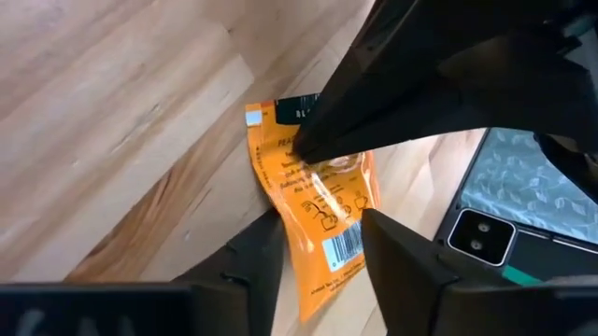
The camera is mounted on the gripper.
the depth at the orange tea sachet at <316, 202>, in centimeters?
About 11.1 centimeters
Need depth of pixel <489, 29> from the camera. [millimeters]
About 67 millimeters
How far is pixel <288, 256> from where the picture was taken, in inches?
About 4.8 inches
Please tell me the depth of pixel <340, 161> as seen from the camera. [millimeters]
About 120 millimeters
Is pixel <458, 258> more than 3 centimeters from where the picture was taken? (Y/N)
Y
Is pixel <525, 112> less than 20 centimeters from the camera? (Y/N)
Y
